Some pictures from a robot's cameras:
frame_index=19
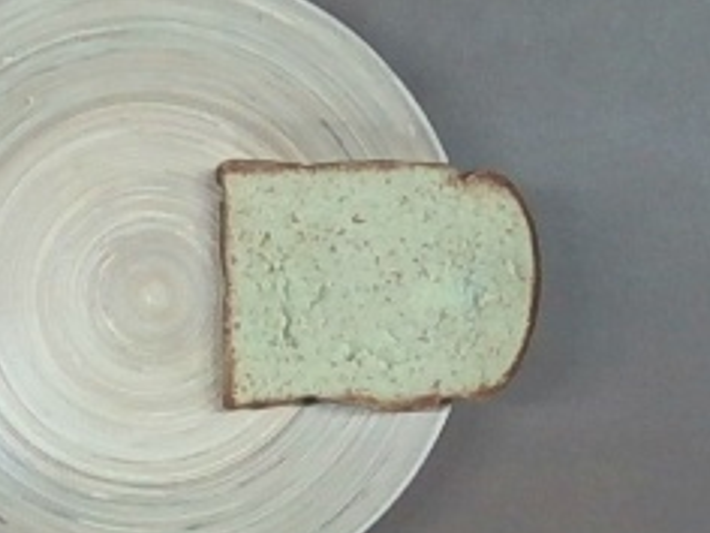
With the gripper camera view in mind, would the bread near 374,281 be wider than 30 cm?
No.
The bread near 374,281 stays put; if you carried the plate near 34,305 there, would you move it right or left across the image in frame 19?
Right.
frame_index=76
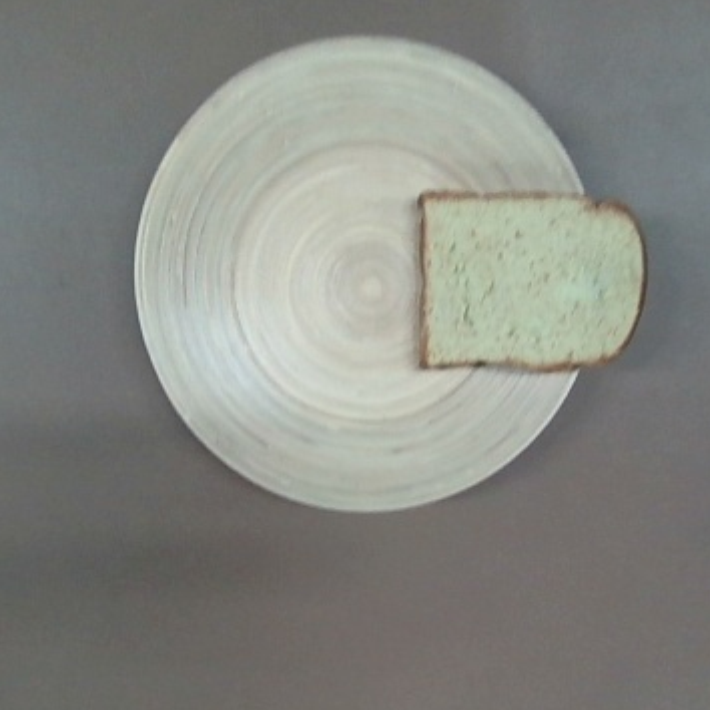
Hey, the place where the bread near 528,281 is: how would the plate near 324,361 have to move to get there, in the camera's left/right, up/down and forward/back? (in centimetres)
Right: 13.4 cm, then up: 4.4 cm, then back: 5.3 cm.
